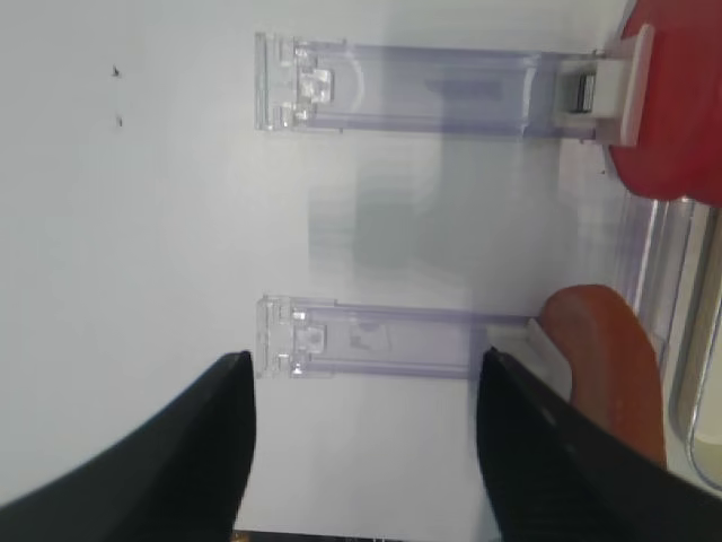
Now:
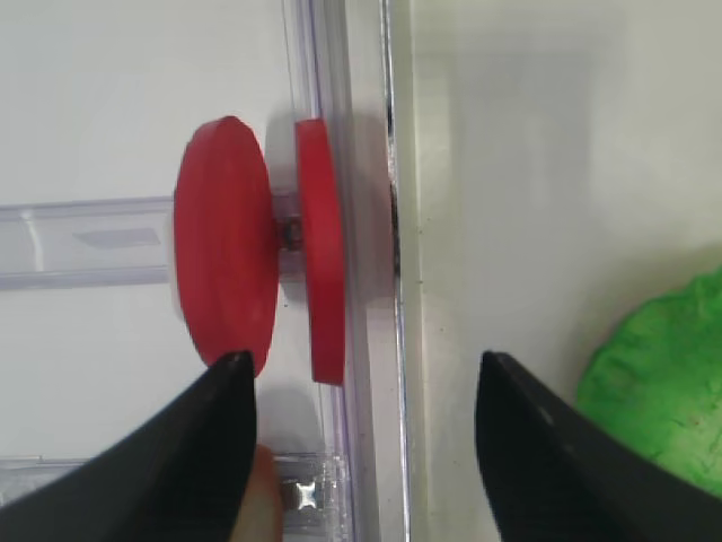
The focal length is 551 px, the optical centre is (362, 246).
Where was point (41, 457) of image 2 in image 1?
[337, 298]
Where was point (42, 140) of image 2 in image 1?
out of view
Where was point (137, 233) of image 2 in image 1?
[482, 87]
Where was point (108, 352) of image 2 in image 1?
[426, 201]
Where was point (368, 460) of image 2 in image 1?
[649, 326]
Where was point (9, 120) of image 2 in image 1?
out of view
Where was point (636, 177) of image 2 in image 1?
out of view
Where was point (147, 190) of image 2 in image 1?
[502, 45]
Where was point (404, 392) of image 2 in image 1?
[699, 263]
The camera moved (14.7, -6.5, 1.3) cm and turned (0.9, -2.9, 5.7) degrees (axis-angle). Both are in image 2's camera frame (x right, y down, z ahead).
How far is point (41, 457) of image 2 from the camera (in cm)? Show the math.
Same point in image 1: (337, 298)
Lens distortion: small
With the camera's turn undone = (337, 298) rotated by (-0.9, 2.9, -5.7) degrees = (371, 308)
Shift in x = 371 − 41 = 330 px
Pixels from centre = 371 − 362 = 9 px
Depth = (focal length × move right − pixels from centre × move ahead) ÷ shift = (551 × 14.7 − 9 × 1.3) ÷ 330 = (8099.7 − 11.7) ÷ 330 = 8088 ÷ 330 = 24.5 cm
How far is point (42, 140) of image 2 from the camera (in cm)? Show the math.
Same point in image 1: out of view, so can't triangulate
Depth by eye ≈ 21.7 cm
